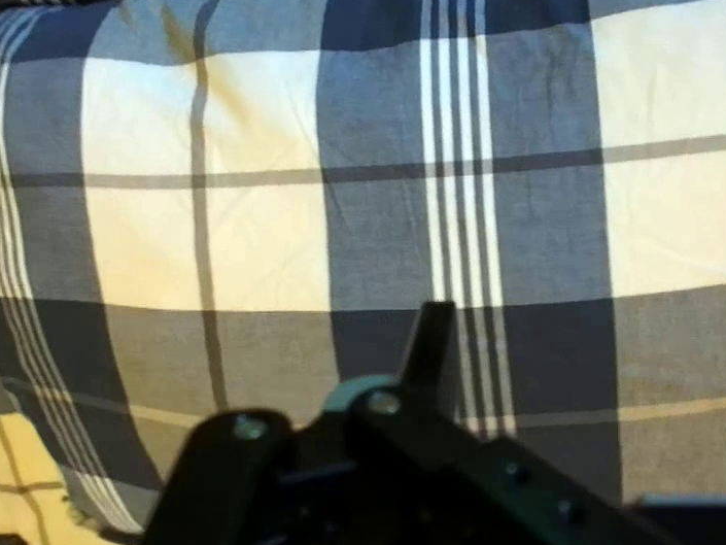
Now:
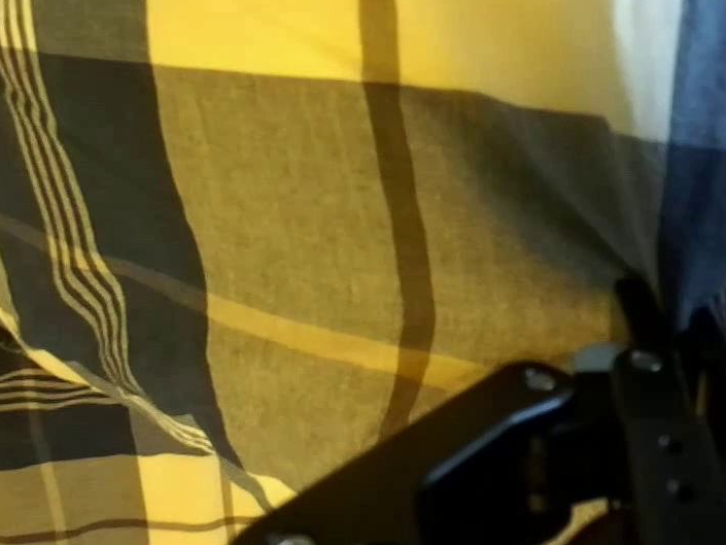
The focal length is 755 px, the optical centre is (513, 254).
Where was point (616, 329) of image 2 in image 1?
moved
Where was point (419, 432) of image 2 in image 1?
on the gripper
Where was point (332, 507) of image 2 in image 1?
on the gripper
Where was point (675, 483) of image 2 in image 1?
on the gripper
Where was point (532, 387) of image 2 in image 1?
on the gripper
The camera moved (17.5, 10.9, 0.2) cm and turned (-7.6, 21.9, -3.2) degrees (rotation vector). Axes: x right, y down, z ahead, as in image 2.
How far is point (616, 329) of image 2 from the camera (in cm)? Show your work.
Match in image 1: it moved, so can't triangulate
Estimated depth ≈ 15.4 cm
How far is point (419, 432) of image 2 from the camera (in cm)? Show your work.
Match in image 1: it moves with the camera, so can't triangulate
Estimated depth ≈ 10.7 cm
